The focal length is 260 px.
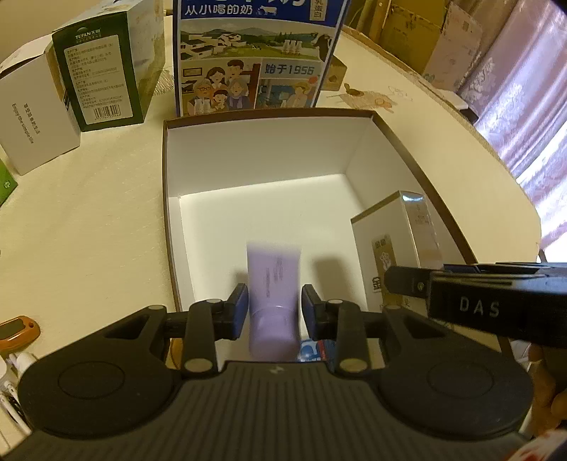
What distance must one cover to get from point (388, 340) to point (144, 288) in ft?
0.826

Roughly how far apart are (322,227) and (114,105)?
1.233 feet

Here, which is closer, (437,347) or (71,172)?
(437,347)

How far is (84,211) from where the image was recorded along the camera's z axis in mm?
284

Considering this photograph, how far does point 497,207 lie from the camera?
17.77 inches

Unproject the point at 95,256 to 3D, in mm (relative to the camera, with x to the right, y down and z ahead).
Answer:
(-212, 37, 258)

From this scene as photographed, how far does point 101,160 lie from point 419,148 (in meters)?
0.596

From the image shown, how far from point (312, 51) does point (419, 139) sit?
33.1 cm

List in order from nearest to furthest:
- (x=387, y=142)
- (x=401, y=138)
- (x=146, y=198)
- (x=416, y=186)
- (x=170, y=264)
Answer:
(x=170, y=264) < (x=416, y=186) < (x=387, y=142) < (x=146, y=198) < (x=401, y=138)

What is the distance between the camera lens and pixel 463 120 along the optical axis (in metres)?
0.648

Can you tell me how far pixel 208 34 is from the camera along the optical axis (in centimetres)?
25.5

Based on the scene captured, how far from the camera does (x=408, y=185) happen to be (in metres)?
0.265

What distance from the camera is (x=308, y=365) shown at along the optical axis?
0.061 m

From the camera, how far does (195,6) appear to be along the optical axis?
21.6cm

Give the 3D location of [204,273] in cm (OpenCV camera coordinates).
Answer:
(-7.6, 5.1, 27.2)

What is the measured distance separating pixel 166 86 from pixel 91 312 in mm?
440

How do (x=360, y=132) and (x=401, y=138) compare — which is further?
(x=401, y=138)

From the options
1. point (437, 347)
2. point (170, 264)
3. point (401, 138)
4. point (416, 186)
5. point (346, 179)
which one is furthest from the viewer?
point (401, 138)

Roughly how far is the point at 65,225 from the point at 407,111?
0.743 m

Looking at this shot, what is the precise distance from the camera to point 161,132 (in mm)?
377

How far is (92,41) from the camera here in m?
0.232

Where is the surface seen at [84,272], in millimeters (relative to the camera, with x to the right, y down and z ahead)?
(-223, 54, 245)

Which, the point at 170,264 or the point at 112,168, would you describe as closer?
the point at 170,264
